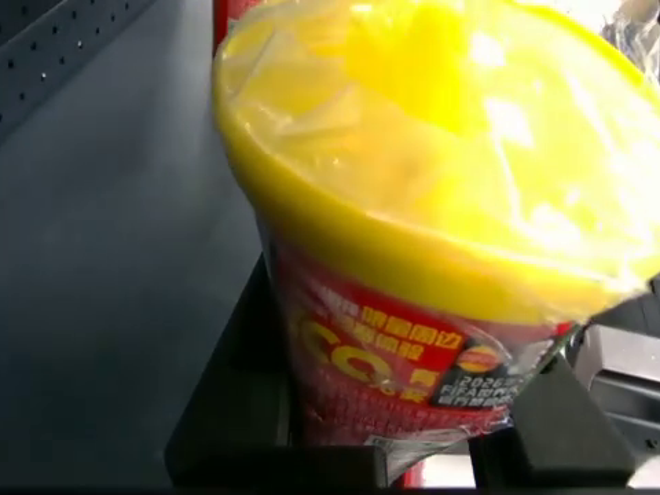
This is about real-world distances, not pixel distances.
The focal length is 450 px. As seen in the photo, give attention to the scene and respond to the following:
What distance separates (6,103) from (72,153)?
5.9cm

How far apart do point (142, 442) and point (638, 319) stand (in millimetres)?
462

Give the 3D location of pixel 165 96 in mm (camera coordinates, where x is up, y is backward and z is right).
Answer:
(120, -363, -132)

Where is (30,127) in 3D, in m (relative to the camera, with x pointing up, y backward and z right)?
(0.085, -0.321, -0.212)

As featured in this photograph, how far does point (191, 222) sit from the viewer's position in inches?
11.45

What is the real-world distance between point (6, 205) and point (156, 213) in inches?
3.46

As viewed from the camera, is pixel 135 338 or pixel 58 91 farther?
pixel 58 91

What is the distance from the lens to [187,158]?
1.066ft

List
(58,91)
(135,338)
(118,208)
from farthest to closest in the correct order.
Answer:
(58,91)
(118,208)
(135,338)

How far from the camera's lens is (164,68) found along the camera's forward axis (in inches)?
15.24

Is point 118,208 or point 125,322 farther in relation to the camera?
point 118,208

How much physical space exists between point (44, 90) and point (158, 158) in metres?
0.12

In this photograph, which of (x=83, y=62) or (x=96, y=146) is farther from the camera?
(x=83, y=62)

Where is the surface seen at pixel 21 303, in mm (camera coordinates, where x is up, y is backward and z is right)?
(-30, -240, -165)

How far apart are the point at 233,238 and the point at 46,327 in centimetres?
11.2

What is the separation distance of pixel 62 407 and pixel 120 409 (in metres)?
0.03

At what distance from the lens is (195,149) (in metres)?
0.33

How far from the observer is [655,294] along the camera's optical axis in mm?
468

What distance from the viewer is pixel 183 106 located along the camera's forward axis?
35.9 centimetres

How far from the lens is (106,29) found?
400mm

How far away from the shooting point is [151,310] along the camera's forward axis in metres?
0.25

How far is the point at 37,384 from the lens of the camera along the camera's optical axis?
217 millimetres

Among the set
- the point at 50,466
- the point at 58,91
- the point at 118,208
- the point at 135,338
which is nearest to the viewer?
the point at 50,466
